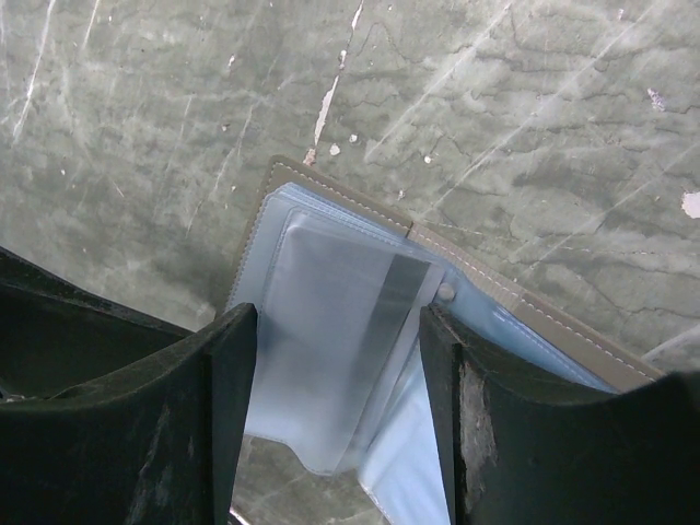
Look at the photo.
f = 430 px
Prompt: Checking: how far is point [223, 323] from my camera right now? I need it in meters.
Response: Roughly 0.120m from the viewpoint.

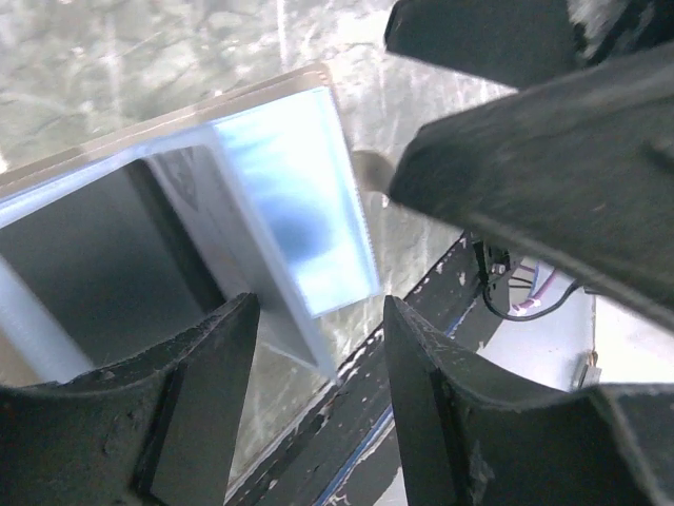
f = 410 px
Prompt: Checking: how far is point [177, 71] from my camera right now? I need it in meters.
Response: Roughly 0.159m from the viewpoint.

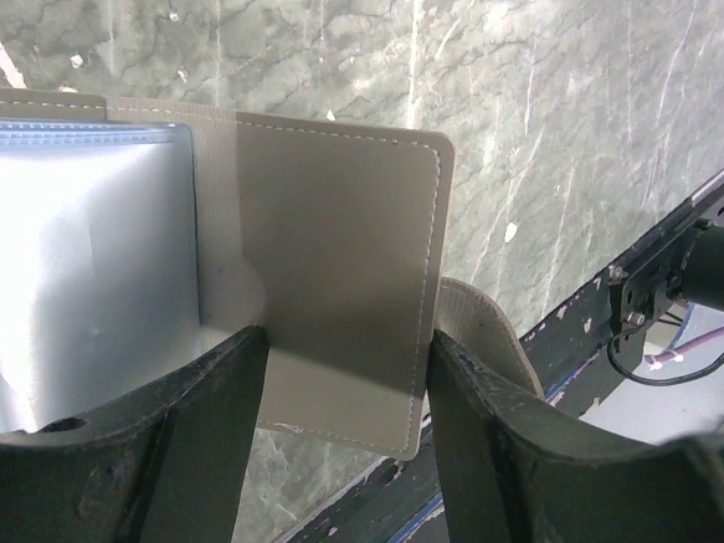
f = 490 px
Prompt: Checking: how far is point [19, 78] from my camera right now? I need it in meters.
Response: Roughly 0.120m from the viewpoint.

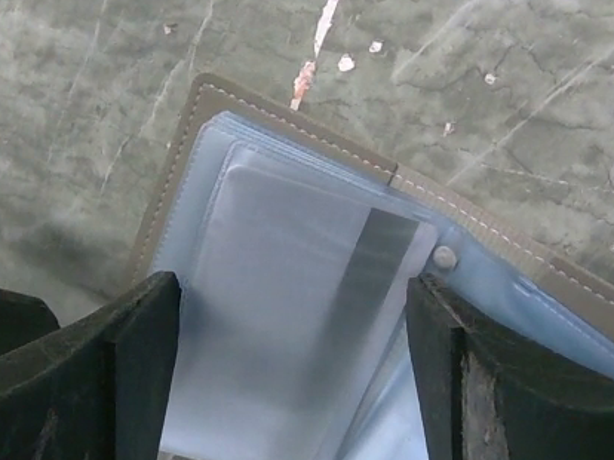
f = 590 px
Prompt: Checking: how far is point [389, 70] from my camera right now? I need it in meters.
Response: Roughly 0.143m from the viewpoint.

